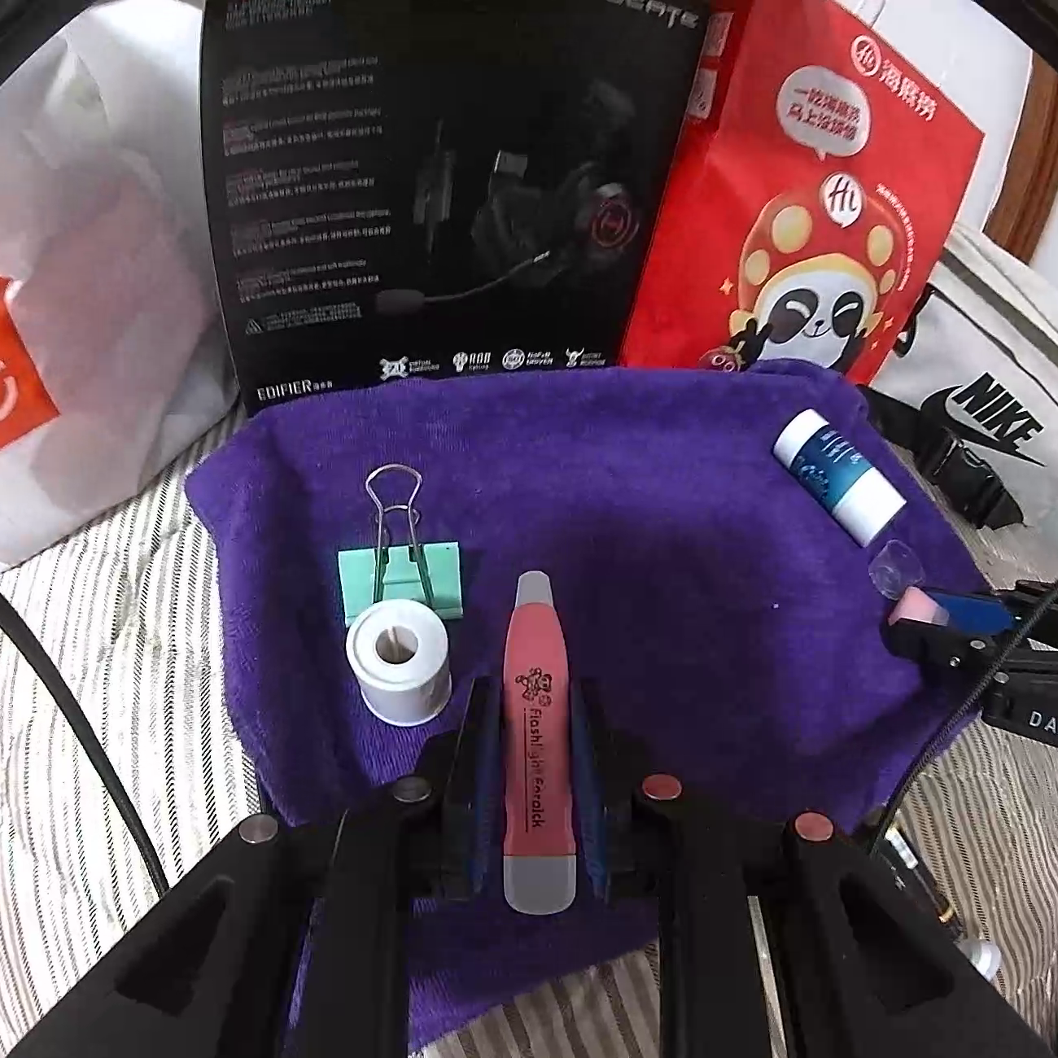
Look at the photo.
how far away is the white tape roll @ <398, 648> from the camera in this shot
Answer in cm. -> 14.0 centimetres or so.
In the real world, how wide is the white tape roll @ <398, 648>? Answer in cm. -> Approximately 2.7 centimetres.
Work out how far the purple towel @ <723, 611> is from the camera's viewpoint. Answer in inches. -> Around 7.5 inches.
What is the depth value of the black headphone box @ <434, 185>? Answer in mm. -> Its depth is about 160 millimetres.
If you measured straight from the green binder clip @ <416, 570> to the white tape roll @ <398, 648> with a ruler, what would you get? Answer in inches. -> roughly 1.3 inches
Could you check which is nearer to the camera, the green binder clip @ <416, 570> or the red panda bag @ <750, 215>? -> Should be the green binder clip.
